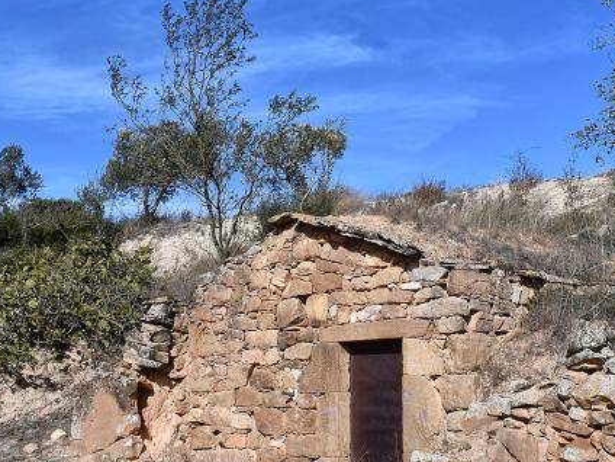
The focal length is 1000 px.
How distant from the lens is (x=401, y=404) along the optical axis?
11.2 metres

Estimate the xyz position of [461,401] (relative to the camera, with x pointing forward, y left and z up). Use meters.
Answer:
(10.30, -1.61, -1.78)

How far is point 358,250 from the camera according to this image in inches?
463

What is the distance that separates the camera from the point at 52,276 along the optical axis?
15927 mm

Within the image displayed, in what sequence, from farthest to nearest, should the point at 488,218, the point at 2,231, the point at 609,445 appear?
the point at 2,231, the point at 488,218, the point at 609,445

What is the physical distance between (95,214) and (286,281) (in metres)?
14.1

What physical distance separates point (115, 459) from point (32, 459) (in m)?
1.27

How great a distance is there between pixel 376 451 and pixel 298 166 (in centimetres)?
882

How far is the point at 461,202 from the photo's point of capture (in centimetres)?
1676

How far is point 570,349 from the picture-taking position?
366 inches

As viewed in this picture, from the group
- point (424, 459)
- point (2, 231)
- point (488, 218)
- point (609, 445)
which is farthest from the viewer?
point (2, 231)

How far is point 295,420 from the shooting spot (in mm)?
12168

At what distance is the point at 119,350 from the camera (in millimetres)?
15515

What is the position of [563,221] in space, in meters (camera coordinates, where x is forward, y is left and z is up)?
(15.27, -4.00, 0.14)

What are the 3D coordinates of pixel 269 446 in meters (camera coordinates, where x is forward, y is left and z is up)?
(12.40, 0.45, -2.63)

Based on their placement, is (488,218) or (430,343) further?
(488,218)

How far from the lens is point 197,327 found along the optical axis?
534 inches

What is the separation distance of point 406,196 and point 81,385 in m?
6.27

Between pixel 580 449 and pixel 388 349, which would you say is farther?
pixel 388 349

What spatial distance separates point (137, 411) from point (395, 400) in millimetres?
3999

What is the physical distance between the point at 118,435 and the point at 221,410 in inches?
56.8

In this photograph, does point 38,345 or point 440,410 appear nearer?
point 440,410

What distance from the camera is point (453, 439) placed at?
33.2 ft
